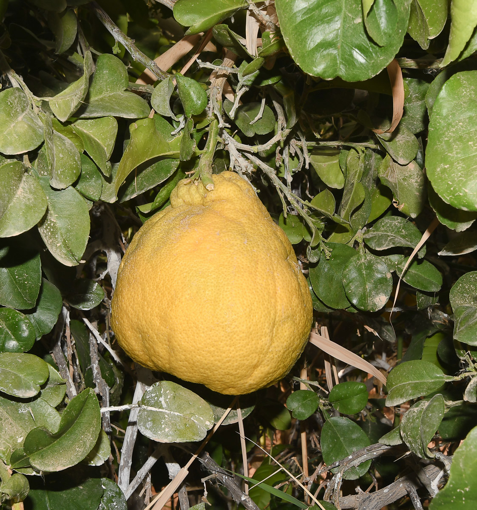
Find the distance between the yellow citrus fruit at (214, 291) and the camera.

approx. 37.0 centimetres

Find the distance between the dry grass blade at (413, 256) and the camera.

approx. 42.9 centimetres

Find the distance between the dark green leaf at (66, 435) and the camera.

approx. 39.7 centimetres

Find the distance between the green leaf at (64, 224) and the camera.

approx. 38.8 centimetres

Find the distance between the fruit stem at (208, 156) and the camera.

approx. 40.8 centimetres

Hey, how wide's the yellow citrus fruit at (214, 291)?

approx. 11.3 centimetres

